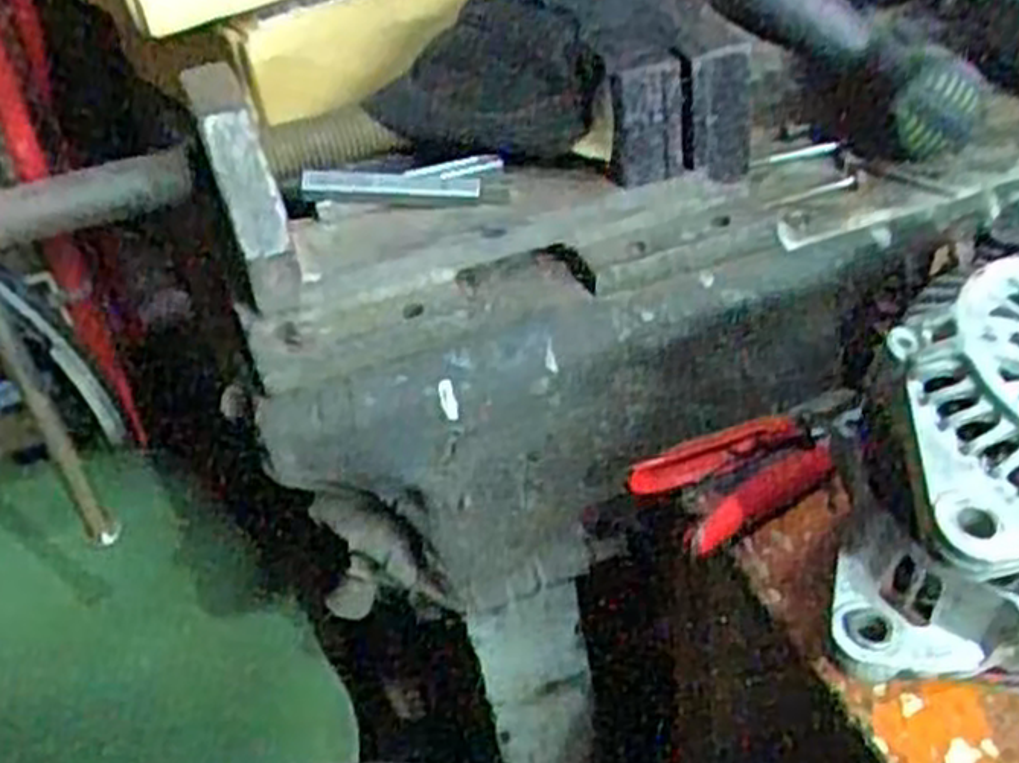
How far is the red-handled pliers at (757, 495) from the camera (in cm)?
55.2
